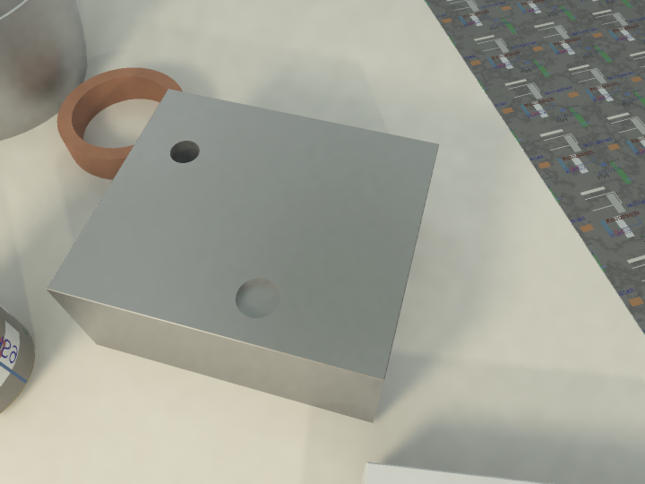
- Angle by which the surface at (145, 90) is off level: 90 deg
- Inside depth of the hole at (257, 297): 0.5 cm
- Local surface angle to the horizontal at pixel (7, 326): 90 deg
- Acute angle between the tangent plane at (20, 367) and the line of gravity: 0 deg
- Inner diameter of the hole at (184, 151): 1.8 cm
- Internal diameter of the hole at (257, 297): 2.3 cm
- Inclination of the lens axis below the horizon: 58 deg
